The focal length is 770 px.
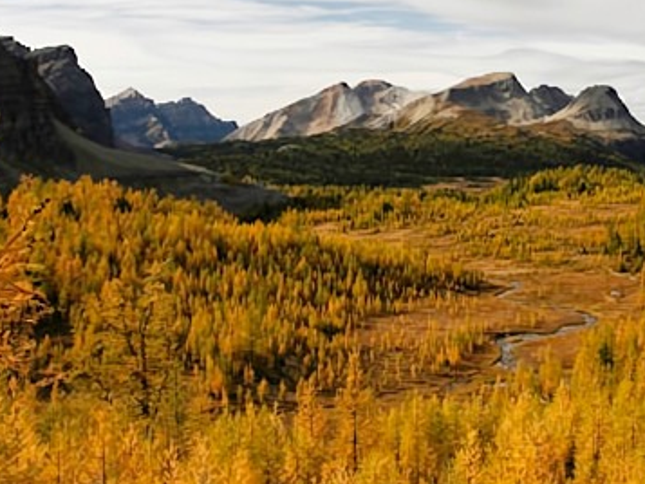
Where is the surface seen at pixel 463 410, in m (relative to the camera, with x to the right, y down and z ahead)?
(14.65, 16.77, 80.10)

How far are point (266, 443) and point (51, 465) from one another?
1970cm

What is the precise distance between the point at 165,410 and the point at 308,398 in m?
16.2

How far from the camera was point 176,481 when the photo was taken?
161ft

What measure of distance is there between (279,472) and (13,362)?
52.3m

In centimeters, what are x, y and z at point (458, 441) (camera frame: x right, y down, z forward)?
(1360, 1913, 7757)

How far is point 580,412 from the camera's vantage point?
79.6 m

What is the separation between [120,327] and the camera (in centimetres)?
7261

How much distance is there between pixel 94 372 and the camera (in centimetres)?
6528

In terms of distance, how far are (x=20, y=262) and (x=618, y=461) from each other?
63.7 metres

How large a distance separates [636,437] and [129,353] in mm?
46418

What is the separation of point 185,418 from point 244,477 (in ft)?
28.3

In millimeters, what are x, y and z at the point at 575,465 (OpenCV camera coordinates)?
(24059, 20615, 73864)

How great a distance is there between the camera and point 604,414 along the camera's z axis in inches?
3042

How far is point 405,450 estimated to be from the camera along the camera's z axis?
245 ft

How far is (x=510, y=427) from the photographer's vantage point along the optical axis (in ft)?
234

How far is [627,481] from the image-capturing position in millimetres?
62310

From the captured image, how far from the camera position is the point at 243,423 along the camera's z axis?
71.2 meters
